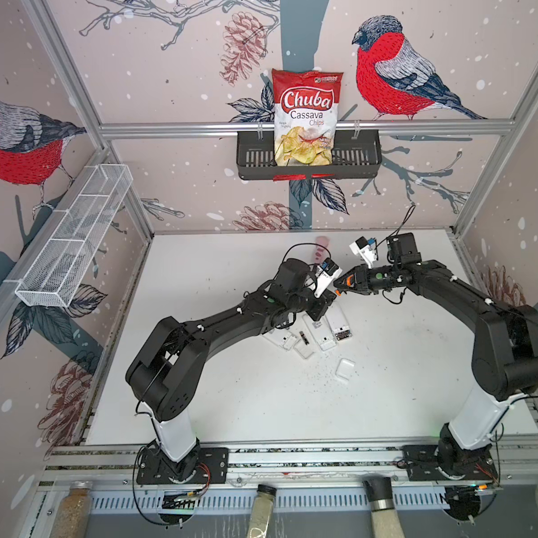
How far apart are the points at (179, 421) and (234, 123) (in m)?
0.800
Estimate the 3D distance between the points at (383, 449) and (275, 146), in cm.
81.7
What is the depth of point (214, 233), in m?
1.267
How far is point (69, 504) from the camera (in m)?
0.666
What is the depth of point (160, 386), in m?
0.470
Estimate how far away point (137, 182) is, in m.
1.104
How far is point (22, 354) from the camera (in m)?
0.697
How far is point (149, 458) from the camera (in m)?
0.751
